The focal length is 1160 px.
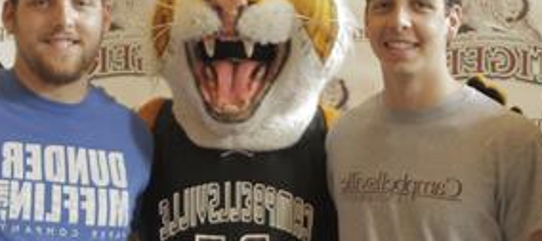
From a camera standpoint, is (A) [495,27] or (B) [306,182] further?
(A) [495,27]

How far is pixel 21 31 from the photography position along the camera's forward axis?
7.77ft

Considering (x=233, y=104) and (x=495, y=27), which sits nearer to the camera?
(x=233, y=104)

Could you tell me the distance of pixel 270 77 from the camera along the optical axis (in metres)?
2.46

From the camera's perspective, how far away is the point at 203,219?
2.38 metres

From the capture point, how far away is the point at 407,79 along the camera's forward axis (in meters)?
2.27

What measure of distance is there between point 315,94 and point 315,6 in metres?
0.19

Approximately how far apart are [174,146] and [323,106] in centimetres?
40

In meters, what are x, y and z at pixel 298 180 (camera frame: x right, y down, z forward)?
(0.06, 0.12, 2.42)

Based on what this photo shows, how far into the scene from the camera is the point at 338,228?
2391mm

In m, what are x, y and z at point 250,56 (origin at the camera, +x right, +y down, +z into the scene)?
(-0.04, -0.13, 2.45)

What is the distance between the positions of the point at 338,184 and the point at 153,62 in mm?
505

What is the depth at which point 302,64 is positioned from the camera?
2.46 metres

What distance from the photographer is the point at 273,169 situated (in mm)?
2414

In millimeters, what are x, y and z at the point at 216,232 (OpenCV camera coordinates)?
(-110, 226, 2360)

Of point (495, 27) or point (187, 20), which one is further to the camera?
point (495, 27)

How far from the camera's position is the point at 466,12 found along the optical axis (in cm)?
364

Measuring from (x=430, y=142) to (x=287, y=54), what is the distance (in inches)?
15.2

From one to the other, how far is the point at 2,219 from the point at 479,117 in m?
0.94

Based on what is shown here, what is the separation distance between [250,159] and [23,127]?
455 millimetres

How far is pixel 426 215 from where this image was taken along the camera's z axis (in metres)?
2.22
